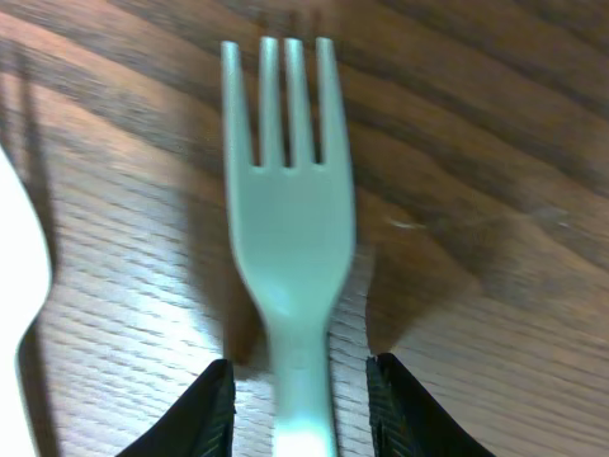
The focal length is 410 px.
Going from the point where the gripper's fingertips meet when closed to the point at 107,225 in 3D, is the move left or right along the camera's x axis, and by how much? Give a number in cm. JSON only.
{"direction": "left", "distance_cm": 4.6}

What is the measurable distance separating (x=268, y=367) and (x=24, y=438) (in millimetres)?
69

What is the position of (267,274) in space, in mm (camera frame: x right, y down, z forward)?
(-8, 10, 89)

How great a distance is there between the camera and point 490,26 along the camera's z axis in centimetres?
7.9

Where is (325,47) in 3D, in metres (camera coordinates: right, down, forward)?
(0.004, -0.035, 0.080)

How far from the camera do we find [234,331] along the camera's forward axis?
10.2 centimetres

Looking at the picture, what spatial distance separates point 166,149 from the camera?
0.291 ft

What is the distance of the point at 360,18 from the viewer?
0.261 ft

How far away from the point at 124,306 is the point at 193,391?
0.037 metres

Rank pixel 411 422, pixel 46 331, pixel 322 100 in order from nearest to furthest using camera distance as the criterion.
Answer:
pixel 411 422 < pixel 322 100 < pixel 46 331

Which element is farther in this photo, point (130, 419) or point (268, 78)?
point (130, 419)

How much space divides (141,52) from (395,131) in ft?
0.177

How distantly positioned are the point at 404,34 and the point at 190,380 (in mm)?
95

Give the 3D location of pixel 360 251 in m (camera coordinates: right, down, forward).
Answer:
(0.013, 0.005, 0.095)

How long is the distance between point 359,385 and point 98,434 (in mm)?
73

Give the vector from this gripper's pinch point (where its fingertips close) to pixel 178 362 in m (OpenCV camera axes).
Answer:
(-0.033, 0.000, 0.010)

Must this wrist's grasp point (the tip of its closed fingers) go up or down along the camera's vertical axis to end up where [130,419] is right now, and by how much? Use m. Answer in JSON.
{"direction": "down", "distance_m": 0.018}

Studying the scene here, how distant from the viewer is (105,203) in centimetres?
9.3

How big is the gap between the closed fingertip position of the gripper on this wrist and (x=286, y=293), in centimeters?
2.1

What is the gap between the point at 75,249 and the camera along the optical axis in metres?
0.096

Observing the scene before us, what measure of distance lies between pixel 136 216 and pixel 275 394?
55mm

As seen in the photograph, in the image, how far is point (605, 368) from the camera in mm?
103

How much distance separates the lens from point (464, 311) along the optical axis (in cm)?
9.9

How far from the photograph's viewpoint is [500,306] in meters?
0.098

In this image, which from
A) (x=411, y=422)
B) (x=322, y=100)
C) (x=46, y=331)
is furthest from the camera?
(x=46, y=331)

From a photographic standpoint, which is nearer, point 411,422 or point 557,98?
point 411,422

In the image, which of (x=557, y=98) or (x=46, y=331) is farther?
(x=46, y=331)
